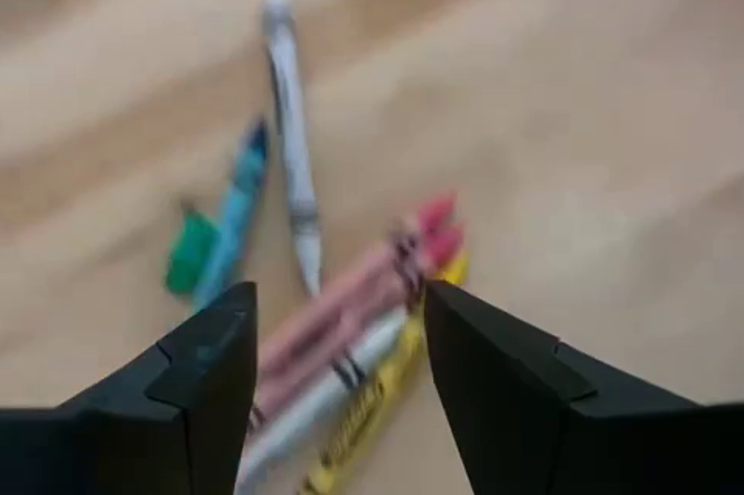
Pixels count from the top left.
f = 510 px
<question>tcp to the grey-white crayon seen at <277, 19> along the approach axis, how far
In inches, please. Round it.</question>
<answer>3 inches.</answer>
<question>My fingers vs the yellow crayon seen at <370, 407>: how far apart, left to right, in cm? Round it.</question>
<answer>Right by 1 centimetre.</answer>
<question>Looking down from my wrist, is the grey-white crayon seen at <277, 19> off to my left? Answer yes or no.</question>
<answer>Yes.</answer>
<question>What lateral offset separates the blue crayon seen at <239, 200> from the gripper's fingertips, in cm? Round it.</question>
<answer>Left by 3 centimetres.</answer>
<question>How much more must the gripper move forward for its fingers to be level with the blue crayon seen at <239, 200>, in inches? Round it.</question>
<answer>2 inches.</answer>
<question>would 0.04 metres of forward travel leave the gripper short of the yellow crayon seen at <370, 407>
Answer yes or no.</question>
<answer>No.</answer>
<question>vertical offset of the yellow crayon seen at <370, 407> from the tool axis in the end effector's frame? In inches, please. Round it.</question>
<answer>Move 2 inches down.</answer>
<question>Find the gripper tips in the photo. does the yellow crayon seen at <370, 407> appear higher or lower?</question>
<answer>In the photo, the yellow crayon seen at <370, 407> appears lower than the gripper tips.</answer>
